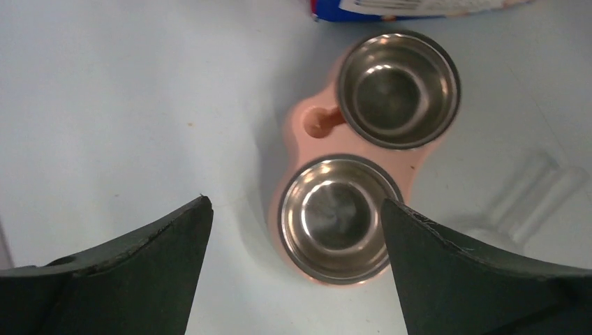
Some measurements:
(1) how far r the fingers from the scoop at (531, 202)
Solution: Around 36 centimeters to the scoop at (531, 202).
